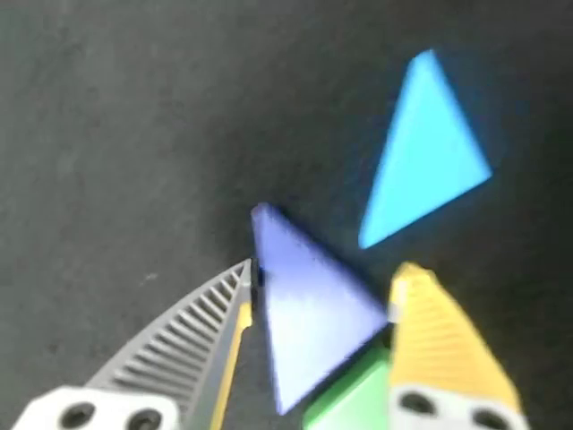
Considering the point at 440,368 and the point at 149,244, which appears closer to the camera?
the point at 440,368

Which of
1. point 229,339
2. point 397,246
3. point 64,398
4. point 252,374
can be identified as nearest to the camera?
point 64,398

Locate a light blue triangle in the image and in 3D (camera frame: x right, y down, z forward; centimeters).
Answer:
(425, 158), at (3.8, -1.5, 11.0)

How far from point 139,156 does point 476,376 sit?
104mm

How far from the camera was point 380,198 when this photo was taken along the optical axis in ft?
0.379

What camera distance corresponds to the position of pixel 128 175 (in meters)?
0.123

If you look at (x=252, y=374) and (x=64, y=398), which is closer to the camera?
(x=64, y=398)

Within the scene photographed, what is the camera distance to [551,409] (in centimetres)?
13.1

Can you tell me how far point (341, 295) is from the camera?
125mm

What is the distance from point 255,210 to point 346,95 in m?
0.042

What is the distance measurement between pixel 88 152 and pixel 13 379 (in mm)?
97

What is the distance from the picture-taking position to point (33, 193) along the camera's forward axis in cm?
12.8

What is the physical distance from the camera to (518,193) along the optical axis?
111 millimetres

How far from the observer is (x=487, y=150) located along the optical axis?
0.356 ft

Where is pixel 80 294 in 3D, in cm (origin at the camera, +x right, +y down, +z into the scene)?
(-7.0, 2.7, 13.7)

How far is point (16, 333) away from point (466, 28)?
173 millimetres

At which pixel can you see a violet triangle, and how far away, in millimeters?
[309, 314], 128 millimeters

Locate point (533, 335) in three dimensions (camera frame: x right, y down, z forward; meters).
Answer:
(0.076, 0.037, 0.124)

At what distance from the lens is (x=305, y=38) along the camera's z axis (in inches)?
4.13
